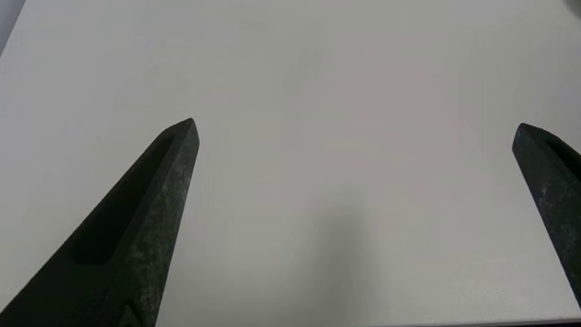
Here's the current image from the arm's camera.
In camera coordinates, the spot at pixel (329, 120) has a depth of 25.8 cm.
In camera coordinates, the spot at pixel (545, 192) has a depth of 10.3 cm.
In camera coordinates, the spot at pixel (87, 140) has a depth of 27.9 cm.
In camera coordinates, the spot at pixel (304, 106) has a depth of 26.6 cm.
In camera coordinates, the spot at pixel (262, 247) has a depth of 22.7 cm.
